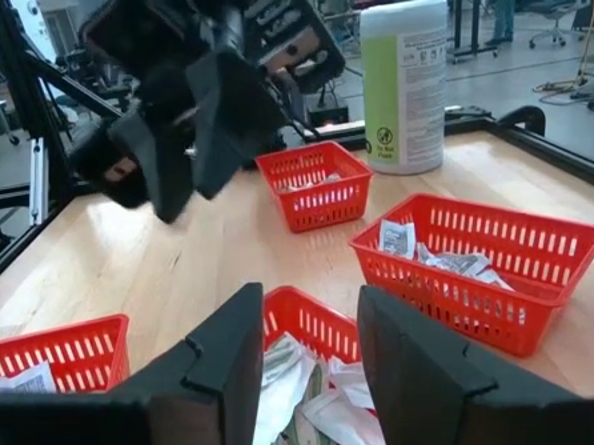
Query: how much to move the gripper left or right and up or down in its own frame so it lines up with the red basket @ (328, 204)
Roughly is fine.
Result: 5 cm to the right; 8 cm down
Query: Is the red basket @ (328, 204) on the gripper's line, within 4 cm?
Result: no
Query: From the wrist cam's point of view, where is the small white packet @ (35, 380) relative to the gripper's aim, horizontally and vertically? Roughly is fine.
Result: 17 cm to the left; 13 cm down
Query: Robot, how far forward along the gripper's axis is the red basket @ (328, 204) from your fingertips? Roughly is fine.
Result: 38 cm
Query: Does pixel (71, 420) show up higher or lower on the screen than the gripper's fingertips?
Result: lower
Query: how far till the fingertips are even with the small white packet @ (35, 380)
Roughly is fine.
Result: 14 cm
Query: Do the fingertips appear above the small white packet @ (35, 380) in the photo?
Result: yes
